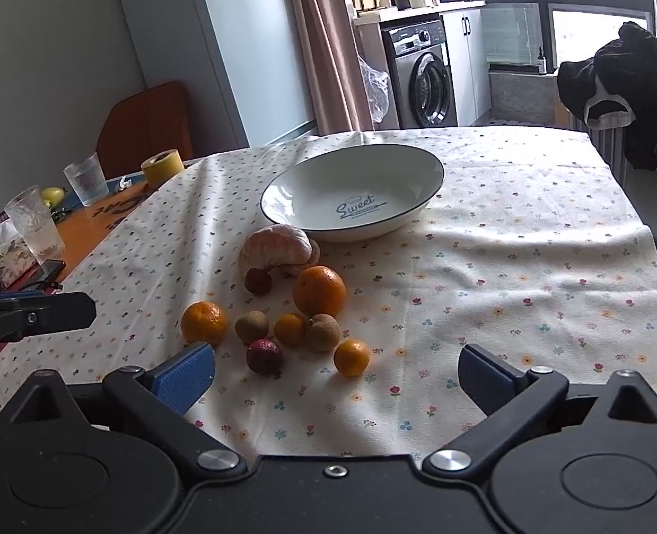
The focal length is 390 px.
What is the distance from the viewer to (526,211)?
1.230ft

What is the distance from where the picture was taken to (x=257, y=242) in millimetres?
375

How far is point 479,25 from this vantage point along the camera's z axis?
7.396 ft

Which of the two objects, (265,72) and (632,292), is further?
(265,72)

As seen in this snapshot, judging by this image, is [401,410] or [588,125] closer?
[401,410]

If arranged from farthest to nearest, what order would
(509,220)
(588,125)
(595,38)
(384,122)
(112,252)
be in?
1. (595,38)
2. (384,122)
3. (588,125)
4. (112,252)
5. (509,220)

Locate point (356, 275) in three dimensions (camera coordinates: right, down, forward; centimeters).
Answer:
(2.6, 0.8, 36.2)

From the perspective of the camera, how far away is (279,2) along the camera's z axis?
1.140 meters

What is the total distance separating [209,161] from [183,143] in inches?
21.81

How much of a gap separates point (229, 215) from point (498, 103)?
276.3cm

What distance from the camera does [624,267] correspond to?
0.904ft

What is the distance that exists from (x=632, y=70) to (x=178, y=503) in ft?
4.386

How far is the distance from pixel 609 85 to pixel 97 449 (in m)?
1.358

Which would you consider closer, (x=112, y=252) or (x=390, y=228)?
(x=390, y=228)

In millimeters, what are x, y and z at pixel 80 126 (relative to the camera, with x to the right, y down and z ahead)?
(-950, -524, 1221)

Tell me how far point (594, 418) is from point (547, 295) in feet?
0.823

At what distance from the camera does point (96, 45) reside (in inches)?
45.37

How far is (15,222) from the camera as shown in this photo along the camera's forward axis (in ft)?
1.671

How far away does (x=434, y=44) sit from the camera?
185.4cm

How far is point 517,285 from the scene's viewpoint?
0.301 metres

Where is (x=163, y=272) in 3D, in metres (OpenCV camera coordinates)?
(-0.198, 0.008, 0.444)

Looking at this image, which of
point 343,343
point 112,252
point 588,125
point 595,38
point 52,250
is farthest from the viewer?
point 595,38

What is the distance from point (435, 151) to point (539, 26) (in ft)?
8.442
